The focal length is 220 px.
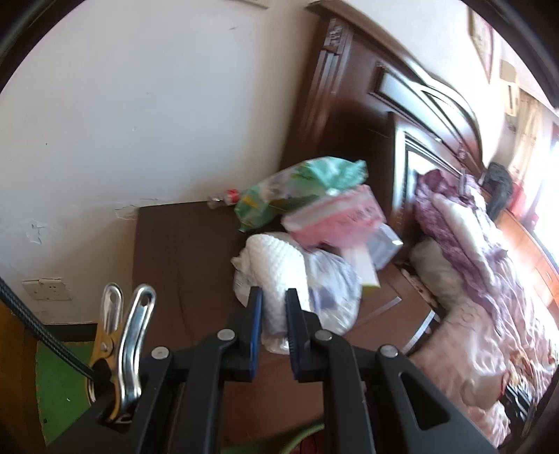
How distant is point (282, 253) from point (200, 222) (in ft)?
0.848

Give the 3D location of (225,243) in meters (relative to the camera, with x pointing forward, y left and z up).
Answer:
(0.334, 0.071, -0.008)

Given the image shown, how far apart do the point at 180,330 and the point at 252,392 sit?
0.331ft

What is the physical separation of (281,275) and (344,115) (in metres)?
0.411

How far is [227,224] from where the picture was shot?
372 mm

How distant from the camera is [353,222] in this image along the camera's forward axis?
269 mm

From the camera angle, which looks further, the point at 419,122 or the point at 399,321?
the point at 419,122

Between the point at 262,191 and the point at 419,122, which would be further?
the point at 419,122

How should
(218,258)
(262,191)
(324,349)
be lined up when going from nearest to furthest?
1. (324,349)
2. (262,191)
3. (218,258)

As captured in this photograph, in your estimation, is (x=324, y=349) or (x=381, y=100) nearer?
(x=324, y=349)

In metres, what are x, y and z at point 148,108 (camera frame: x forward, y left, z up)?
(0.257, 0.197, 0.210)

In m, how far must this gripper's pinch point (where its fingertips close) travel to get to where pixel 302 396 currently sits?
0.137

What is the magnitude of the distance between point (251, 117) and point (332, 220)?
0.789 ft

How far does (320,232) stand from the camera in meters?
0.271

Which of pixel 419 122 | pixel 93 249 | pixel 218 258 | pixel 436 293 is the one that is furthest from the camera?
pixel 419 122

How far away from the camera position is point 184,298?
0.238 m

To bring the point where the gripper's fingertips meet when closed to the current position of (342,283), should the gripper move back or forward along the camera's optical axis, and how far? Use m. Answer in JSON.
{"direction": "forward", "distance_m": 0.104}

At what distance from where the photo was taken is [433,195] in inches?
17.98

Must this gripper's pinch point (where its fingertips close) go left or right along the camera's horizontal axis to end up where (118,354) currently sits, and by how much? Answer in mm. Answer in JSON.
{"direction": "left", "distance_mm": 50}

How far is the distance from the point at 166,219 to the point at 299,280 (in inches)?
11.82

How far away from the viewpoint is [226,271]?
11.34 inches

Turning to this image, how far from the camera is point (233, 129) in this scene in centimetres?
34.7

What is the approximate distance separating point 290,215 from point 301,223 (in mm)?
19

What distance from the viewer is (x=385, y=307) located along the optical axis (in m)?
0.291

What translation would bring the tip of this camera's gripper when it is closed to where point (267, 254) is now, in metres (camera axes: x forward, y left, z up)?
(0.007, 0.002, 0.024)

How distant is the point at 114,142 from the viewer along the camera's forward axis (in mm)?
263

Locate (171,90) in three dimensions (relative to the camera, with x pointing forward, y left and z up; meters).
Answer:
(0.255, 0.159, 0.236)
